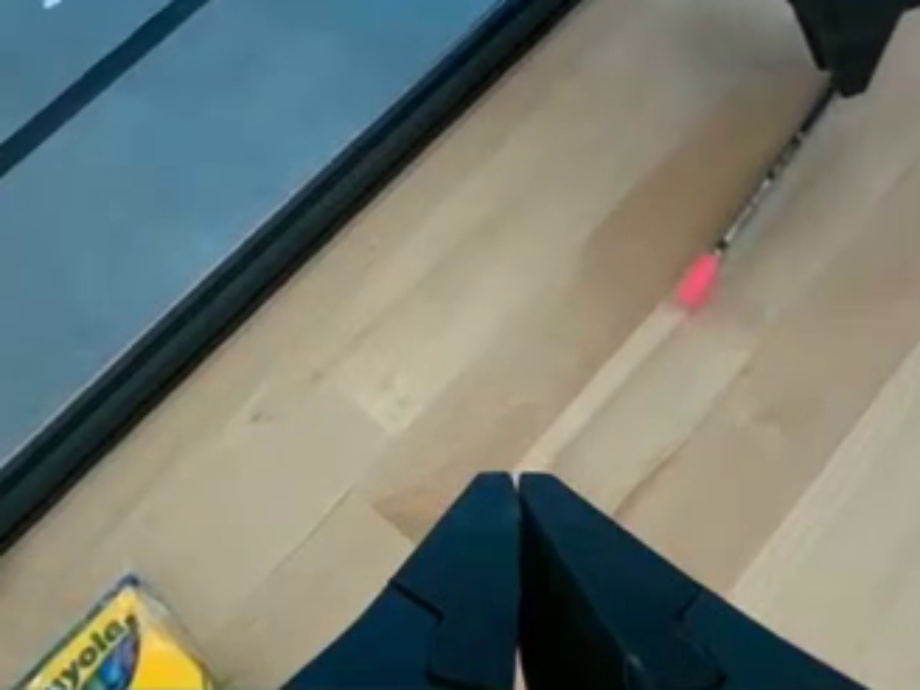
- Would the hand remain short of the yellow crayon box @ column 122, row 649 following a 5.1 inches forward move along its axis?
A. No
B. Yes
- B
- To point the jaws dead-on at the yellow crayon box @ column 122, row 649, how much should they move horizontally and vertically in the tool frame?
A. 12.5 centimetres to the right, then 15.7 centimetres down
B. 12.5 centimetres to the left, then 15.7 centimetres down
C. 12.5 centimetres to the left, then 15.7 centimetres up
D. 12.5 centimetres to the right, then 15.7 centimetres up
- B
